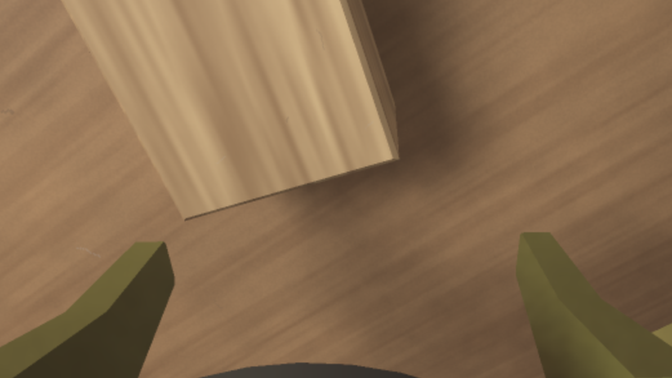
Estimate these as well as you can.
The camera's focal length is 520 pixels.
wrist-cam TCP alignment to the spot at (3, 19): 0.106 meters to the left / 0.045 meters up
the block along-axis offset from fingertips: 0.013 meters
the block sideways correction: 0.028 meters to the left
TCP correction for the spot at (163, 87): 0.041 meters to the left / 0.040 meters up
